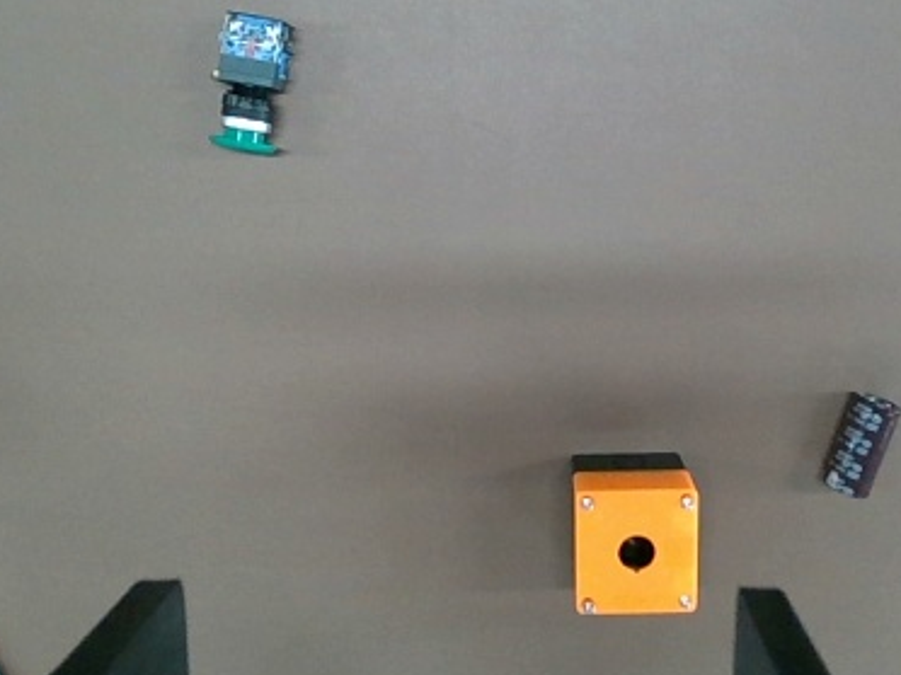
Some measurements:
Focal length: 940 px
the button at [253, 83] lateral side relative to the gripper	Left
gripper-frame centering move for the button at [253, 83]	5.8 in to the left / 4.8 in up
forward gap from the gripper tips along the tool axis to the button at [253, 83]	15.5 in
